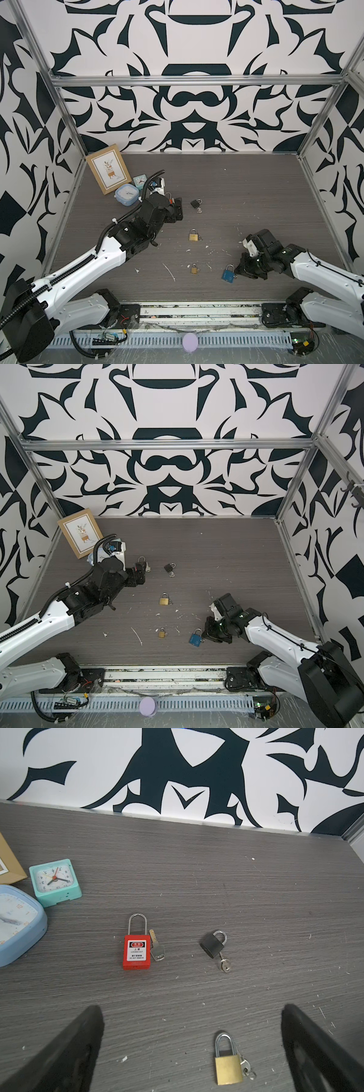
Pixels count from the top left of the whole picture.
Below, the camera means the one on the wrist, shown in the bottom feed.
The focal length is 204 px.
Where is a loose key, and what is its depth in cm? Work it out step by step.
Location: (157, 952)
Edge pixels: (152, 929), (159, 960)
Span in the image = √((159 - 152)² + (960 - 929)²) = 32 px
Real span ≈ 5.1 cm
Depth = focal length × real span / span in the image = 204 × 5.1 / 32 = 32.5 cm
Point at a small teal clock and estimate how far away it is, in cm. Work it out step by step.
Location: (55, 883)
Edge pixels: (49, 862), (61, 901)
Span in the image = √((61 - 49)² + (901 - 862)²) = 41 px
Real span ≈ 6.5 cm
Depth = focal length × real span / span in the image = 204 × 6.5 / 41 = 32.3 cm
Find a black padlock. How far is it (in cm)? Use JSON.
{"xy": [211, 945], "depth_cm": 35.0}
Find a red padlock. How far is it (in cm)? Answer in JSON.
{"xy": [137, 952], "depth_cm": 30.4}
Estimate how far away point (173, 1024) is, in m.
0.284
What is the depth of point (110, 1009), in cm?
27.6
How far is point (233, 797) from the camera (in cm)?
54.9
